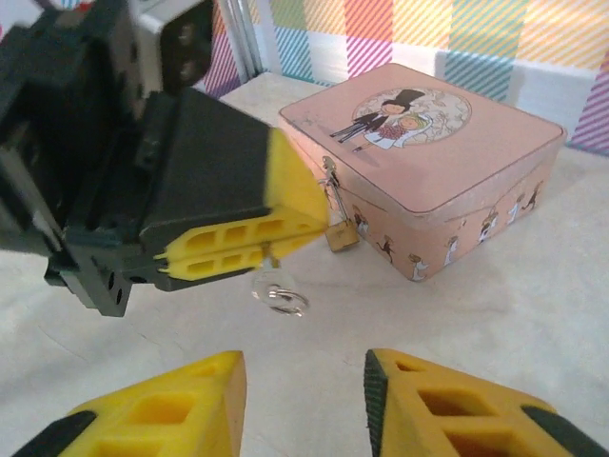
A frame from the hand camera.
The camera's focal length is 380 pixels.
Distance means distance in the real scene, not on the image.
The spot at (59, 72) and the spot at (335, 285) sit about 11.7 in from each other.
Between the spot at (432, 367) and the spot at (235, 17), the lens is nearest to the spot at (432, 367).
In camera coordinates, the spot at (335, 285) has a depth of 14.0 in.
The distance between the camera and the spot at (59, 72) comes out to 3.5 in.
